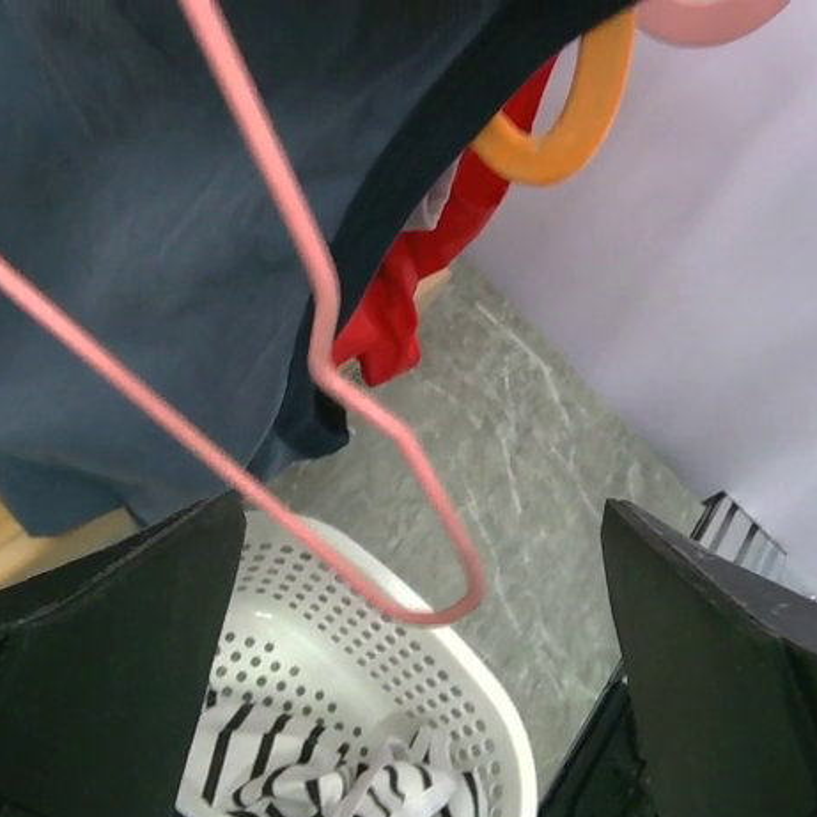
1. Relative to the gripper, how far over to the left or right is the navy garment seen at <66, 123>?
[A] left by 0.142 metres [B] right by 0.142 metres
A
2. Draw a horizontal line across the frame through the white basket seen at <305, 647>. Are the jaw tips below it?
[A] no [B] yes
A
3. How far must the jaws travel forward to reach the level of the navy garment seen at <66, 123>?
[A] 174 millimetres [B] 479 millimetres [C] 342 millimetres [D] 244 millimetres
A
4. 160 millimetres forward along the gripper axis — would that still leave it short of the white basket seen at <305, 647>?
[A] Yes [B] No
B
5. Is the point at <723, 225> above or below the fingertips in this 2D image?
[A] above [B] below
A
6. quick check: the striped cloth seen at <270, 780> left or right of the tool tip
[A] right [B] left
B
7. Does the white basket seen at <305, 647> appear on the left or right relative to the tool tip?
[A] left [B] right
A
